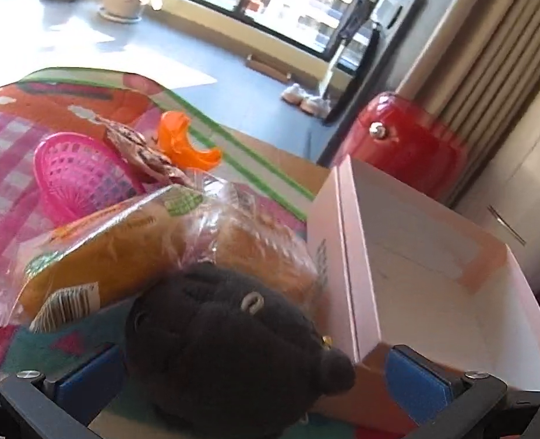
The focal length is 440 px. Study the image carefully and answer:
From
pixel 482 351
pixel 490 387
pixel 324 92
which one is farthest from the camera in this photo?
pixel 324 92

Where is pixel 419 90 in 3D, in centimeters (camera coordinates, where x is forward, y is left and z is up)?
(107.1, -39.0, 33.9)

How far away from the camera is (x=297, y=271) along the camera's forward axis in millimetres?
248

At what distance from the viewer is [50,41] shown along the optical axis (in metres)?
1.769

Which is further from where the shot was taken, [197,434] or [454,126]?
[454,126]

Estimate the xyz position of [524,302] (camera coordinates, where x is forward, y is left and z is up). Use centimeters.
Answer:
(34.3, -23.0, -7.1)

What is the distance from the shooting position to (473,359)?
1.142 ft

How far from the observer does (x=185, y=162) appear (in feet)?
1.088

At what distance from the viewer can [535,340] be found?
0.313 meters

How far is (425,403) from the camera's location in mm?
107

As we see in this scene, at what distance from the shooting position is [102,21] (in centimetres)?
222.1

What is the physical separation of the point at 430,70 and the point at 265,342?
1.056 meters

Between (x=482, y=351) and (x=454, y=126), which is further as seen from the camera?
(x=454, y=126)

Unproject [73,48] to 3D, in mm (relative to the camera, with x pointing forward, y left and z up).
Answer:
(1812, 917, 820)

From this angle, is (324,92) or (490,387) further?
(324,92)

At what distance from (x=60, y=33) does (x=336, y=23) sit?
1764mm

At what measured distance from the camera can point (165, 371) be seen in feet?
0.563

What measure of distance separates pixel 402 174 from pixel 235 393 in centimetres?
79.3

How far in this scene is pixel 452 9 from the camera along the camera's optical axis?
0.944m

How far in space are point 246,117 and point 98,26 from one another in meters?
1.041

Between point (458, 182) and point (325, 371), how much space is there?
1.133 meters

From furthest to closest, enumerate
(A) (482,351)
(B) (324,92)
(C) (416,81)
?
(B) (324,92)
(C) (416,81)
(A) (482,351)

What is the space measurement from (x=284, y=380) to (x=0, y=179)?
0.734 feet
